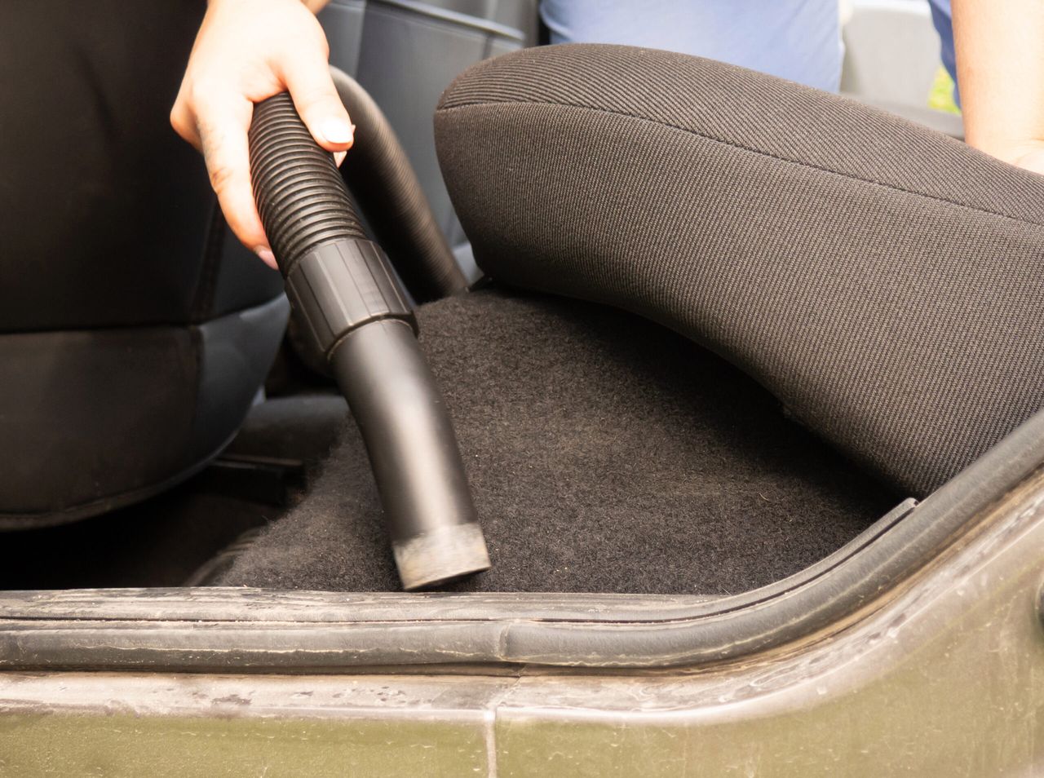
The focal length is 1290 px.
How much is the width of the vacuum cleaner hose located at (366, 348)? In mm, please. The vacuum cleaner hose located at (366, 348): about 48mm.
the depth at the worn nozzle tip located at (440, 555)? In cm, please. About 66.4cm.
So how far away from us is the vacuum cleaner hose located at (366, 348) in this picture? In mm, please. Depth: 693mm.
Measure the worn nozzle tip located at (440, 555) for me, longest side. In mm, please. I'd put the worn nozzle tip located at (440, 555) at 47mm.
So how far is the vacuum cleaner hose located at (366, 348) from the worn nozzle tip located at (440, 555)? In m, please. Just about 0.119m.
